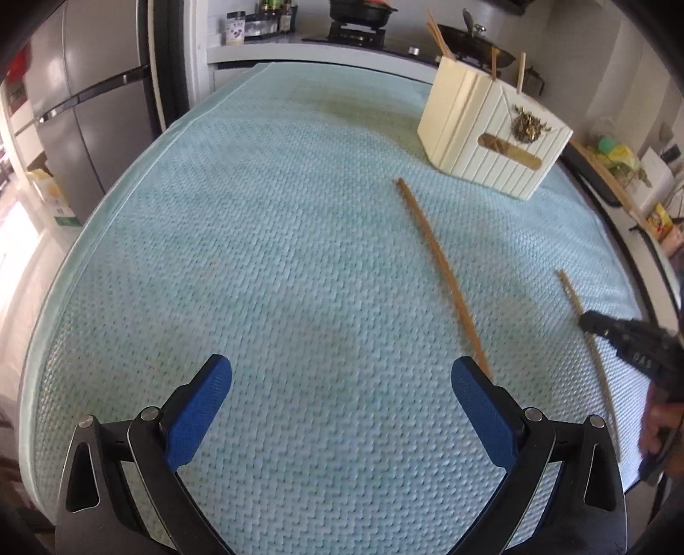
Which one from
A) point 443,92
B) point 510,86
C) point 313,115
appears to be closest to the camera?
point 510,86

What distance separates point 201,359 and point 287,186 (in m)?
0.152

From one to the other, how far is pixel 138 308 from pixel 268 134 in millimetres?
228

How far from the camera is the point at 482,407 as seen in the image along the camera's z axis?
0.250ft

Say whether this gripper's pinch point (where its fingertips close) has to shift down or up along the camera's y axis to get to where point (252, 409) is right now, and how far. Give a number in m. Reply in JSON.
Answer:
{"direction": "down", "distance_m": 0.029}

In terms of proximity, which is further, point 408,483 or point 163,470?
point 408,483

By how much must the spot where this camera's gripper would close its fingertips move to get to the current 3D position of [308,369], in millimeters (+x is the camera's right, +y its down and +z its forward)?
(-17, 11, 3)

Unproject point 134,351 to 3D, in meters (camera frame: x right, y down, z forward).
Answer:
(-0.122, 0.041, 0.118)

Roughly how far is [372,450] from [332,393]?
0.037 meters

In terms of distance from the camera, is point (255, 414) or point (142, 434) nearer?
point (142, 434)

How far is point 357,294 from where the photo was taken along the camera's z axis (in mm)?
163

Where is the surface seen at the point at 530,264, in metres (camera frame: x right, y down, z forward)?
(0.186, -0.018, 0.208)

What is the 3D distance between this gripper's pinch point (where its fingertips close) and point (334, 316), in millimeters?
28

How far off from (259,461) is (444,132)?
324mm

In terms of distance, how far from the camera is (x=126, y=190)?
187 millimetres

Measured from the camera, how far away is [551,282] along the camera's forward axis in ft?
0.667

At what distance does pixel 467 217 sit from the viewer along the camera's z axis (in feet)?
0.740

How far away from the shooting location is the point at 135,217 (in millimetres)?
171

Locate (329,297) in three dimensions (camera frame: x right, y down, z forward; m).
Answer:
(-0.006, 0.009, 0.159)

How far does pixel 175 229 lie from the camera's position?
0.170 m

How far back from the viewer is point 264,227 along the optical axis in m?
0.182

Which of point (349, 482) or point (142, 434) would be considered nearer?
point (142, 434)

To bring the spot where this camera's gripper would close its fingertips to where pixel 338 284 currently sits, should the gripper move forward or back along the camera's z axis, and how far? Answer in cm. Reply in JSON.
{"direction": "forward", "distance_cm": 3.4}

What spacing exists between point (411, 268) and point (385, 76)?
1.914ft

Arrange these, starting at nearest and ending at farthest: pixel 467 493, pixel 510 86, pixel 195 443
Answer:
pixel 195 443
pixel 467 493
pixel 510 86

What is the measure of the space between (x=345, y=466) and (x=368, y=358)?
0.061 metres

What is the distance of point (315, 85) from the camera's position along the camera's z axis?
1.264 ft
